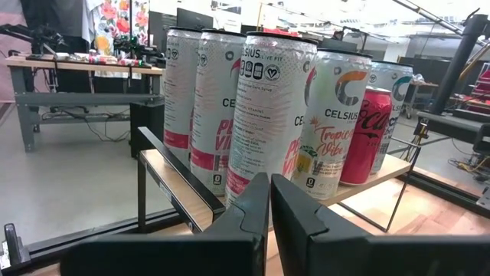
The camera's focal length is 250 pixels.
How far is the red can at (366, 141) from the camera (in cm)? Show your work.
Physical span: about 11.8 cm
Edges: (354, 184), (382, 89)
Apparent span = sqrt((382 - 354)^2 + (184 - 89)^2) = 99 px
Depth = focal length * physical span / apparent span = 250 * 11.8 / 99 = 29.8 cm
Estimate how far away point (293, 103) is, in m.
0.18
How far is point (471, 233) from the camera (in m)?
0.51
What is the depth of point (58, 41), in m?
2.39
